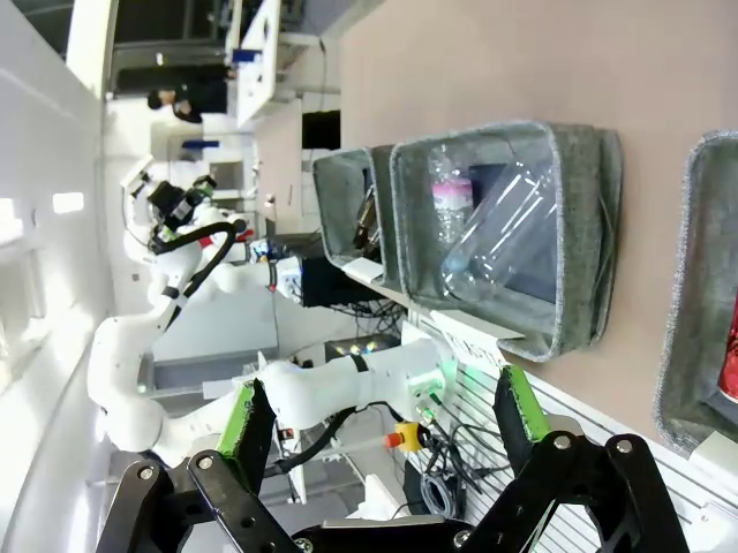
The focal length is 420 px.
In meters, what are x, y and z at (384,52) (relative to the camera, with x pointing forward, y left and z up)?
(0.746, -0.031, 0.457)

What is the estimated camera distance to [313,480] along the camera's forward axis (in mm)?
3604

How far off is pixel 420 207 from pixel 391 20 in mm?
418

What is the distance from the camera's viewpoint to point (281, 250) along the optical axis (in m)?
2.17

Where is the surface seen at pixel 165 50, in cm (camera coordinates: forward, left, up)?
(432.6, 257.1, 296.3)

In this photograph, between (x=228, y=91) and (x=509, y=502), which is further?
(x=228, y=91)

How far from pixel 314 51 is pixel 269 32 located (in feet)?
4.74

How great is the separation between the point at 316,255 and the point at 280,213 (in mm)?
467

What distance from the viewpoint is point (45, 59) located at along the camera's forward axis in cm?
263.9

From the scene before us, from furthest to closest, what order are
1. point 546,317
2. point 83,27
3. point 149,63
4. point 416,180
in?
point 149,63 > point 83,27 > point 416,180 > point 546,317

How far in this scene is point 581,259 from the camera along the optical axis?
1.117ft

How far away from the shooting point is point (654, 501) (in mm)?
69

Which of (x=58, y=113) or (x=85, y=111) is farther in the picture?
(x=85, y=111)

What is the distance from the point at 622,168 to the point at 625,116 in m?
0.05

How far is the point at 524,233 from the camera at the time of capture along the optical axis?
19.12 inches

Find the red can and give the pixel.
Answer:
[729, 347]

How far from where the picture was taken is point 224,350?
5355mm

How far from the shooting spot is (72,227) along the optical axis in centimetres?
361.8
